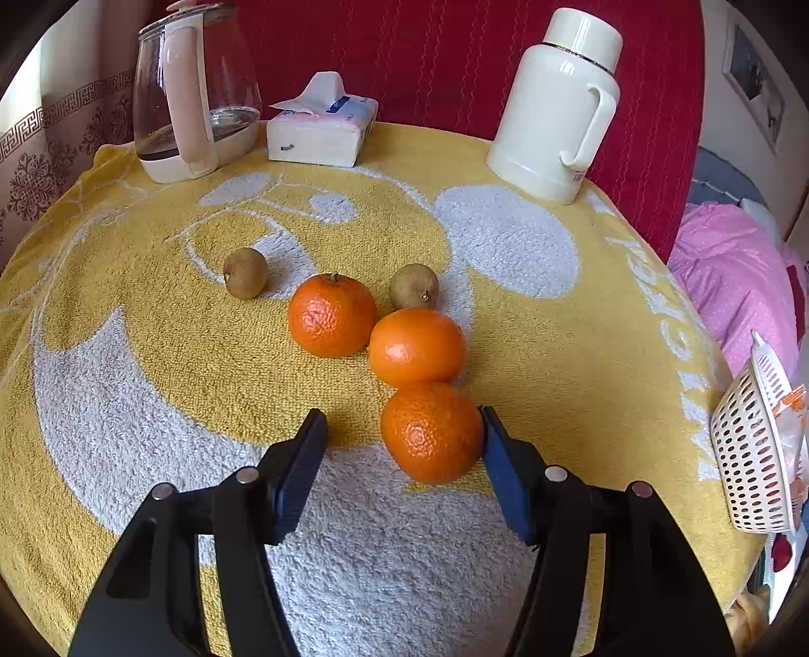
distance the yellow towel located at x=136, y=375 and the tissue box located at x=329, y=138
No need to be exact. 245 millimeters
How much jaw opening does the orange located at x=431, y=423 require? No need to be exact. 32 millimeters
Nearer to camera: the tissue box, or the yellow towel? The yellow towel
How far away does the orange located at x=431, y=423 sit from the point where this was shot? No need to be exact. 95 millimeters
